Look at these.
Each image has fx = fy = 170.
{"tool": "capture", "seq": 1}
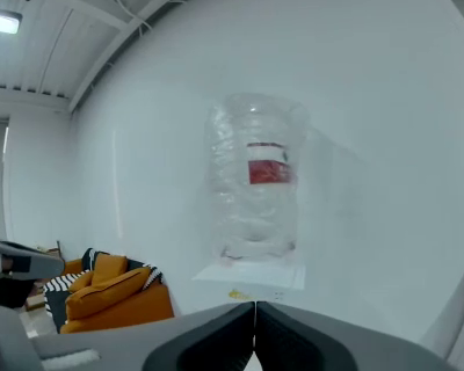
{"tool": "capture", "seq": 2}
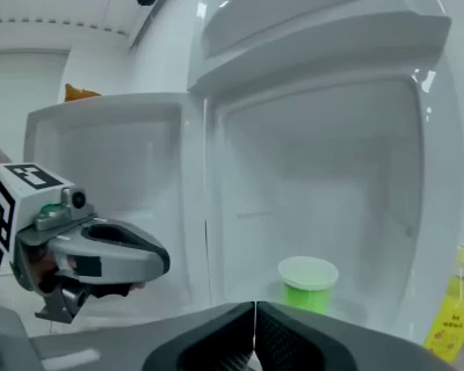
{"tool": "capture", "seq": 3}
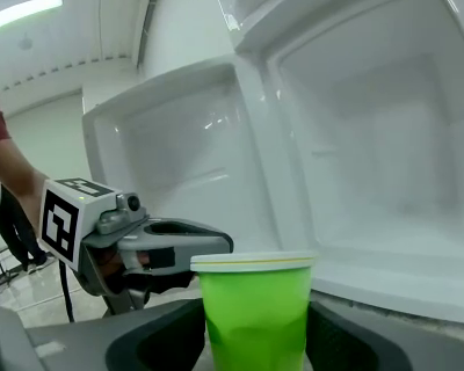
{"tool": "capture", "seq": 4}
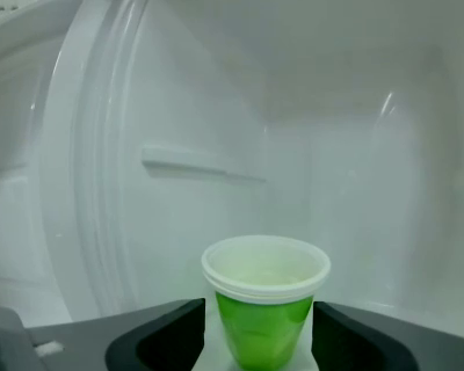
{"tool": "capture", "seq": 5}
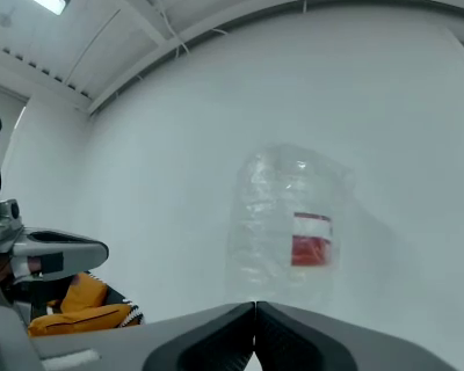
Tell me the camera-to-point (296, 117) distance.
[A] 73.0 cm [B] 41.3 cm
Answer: A
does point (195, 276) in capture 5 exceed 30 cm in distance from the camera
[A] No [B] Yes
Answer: B
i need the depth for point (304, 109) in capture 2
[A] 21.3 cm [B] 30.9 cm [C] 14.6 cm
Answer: A
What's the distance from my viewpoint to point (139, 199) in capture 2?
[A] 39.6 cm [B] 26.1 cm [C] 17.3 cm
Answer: B
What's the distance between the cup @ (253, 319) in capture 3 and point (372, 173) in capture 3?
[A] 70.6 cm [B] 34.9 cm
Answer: B
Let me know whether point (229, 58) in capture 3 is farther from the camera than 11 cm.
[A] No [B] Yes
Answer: B
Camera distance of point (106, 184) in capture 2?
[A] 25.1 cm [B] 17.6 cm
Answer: A
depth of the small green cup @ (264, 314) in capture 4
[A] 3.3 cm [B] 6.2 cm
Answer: B
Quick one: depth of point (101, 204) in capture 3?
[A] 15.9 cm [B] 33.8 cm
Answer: A
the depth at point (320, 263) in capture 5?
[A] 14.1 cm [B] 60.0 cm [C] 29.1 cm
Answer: C
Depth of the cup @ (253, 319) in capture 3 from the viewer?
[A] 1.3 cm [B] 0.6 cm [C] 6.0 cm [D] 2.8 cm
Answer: C
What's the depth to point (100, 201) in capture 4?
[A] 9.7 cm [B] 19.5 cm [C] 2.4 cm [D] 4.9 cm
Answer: A
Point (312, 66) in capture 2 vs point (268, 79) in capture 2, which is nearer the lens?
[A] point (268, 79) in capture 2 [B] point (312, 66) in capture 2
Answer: B
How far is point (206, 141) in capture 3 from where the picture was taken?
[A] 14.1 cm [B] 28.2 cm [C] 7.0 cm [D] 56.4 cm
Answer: B
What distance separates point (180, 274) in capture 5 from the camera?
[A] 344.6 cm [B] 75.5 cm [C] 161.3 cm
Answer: B
